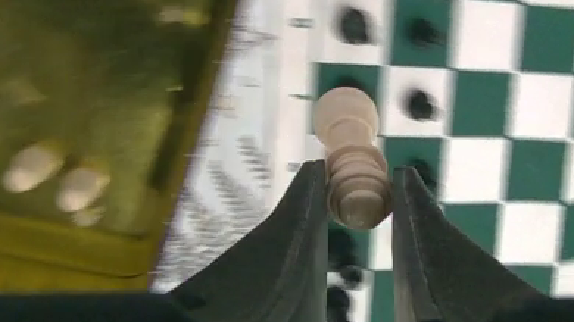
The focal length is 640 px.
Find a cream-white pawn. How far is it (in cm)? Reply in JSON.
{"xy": [346, 116], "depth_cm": 16.8}
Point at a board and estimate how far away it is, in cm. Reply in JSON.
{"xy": [567, 74], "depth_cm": 35.4}
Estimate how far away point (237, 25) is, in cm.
30.3
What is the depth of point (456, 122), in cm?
34.1
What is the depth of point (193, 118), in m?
0.303
